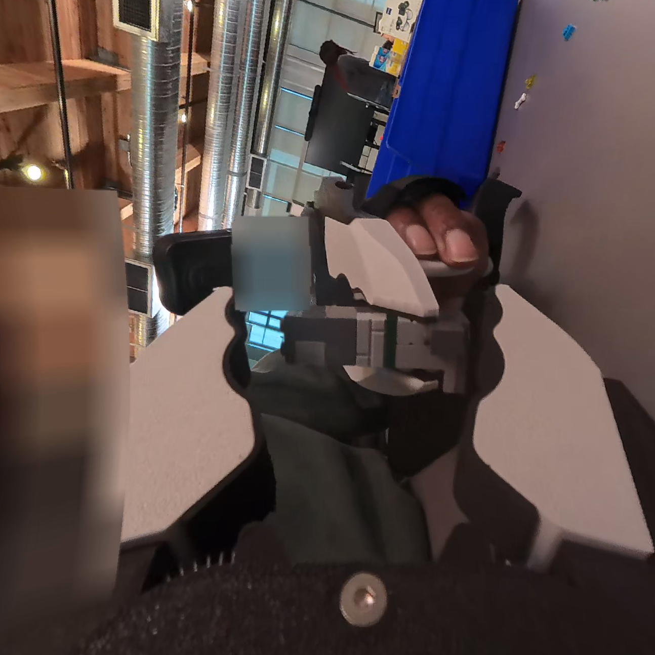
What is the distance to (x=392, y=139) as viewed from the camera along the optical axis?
1.185ft

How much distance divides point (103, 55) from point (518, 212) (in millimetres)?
4794

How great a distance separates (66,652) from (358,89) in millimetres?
3572

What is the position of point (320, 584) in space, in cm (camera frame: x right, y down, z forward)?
(0.0, 3.2, 5.2)

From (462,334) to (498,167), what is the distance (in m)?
0.299

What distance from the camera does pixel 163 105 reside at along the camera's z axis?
3603 mm

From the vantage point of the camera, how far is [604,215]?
0.606ft

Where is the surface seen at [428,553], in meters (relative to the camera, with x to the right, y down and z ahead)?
(0.071, 0.151, 0.275)

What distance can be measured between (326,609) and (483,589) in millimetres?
19

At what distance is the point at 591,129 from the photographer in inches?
8.56

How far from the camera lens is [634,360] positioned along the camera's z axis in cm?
14.5

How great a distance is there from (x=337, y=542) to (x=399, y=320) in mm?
212

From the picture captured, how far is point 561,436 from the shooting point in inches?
2.82

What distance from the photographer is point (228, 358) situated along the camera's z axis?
0.097 metres

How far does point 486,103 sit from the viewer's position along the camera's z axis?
1.280 ft

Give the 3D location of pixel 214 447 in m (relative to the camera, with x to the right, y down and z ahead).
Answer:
(-0.019, 0.021, 0.076)

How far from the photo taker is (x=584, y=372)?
0.085 m
